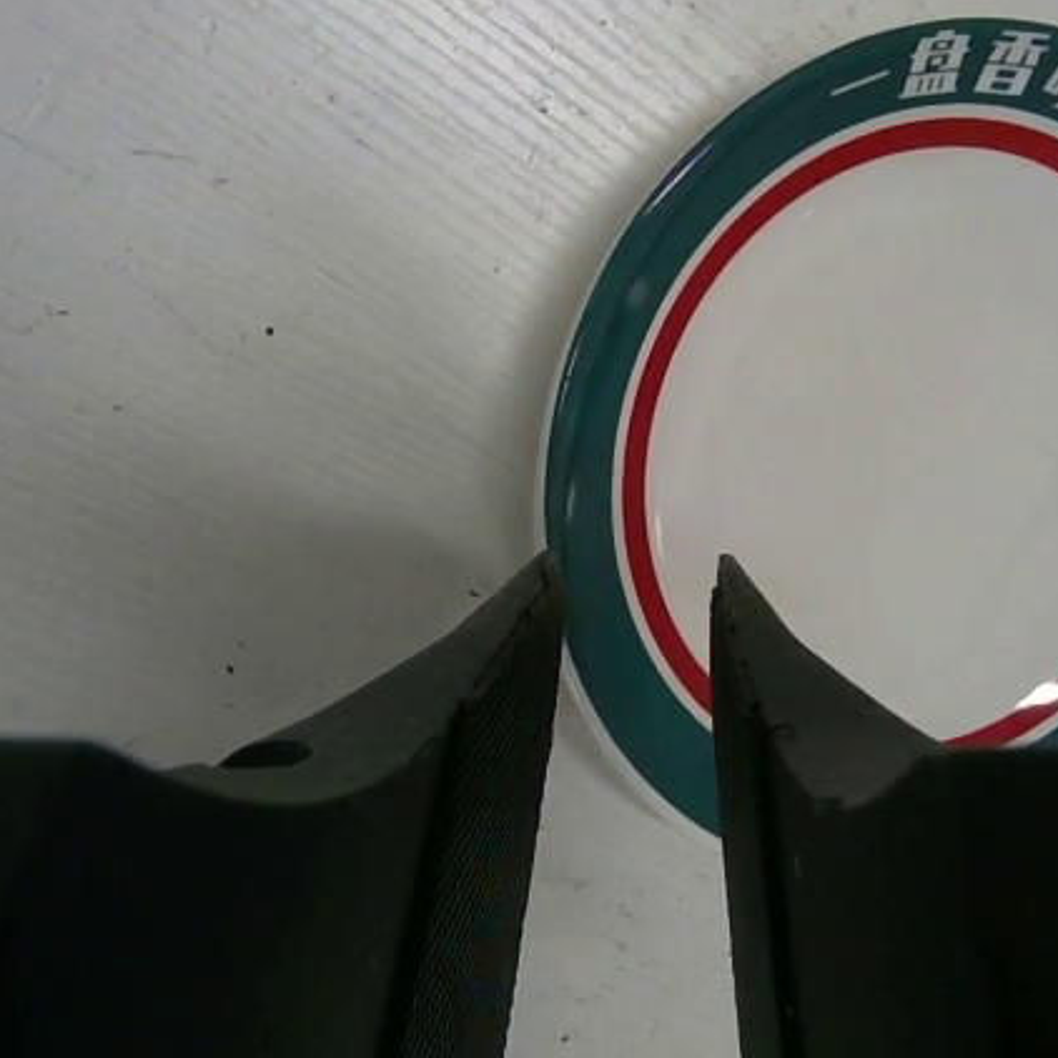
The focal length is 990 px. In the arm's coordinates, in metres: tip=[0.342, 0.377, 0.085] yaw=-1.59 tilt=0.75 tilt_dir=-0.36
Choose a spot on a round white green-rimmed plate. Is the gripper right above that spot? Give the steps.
Round white green-rimmed plate: pixel (938, 344)
Spot straight below the gripper: (565, 504)
Gap right in the image ≈ 0.090 m
Gap up in the image ≈ 0.031 m
Image right, in the arm's axes = (cos(yaw), sin(yaw)) = (cos(-1.59), sin(-1.59)) = (-0.019, -1.000)
Image up, in the arm's axes = (-sin(yaw), cos(yaw)) = (1.000, -0.019)
Move = gap right · image right + gap up · image up = 0.090 · (-0.019, -1.000) + 0.031 · (1.000, -0.019) = (0.029, -0.091) m
New position = tip + move = (0.342, 0.377) + (0.029, -0.091) = (0.371, 0.286) m
Length of the move = √(0.029² + (-0.091)²) = 0.096 m
Lined up (within 0.02 m)? 0.096 ≥ 0.02, so no
